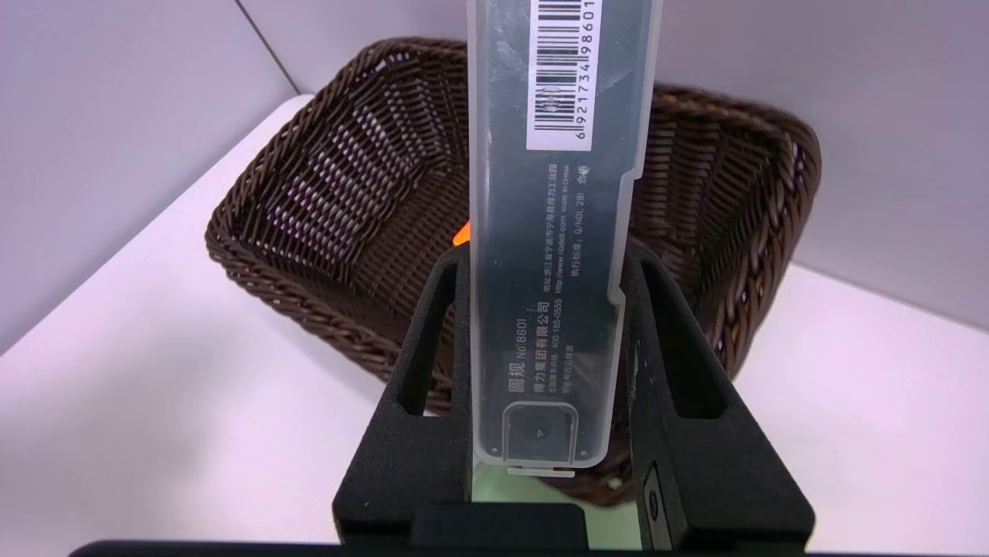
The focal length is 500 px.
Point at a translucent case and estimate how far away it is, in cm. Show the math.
Pixel: (556, 232)
Endpoints: (473, 238), (625, 238)
Span in the image = 625 - 473 = 152 px
Physical span: about 3.1 cm
Depth = focal length * physical span / span in the image = 500 * 3.1 / 152 = 10.2 cm
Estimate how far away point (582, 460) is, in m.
0.123
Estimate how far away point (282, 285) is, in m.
0.261
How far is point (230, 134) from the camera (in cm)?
51.3
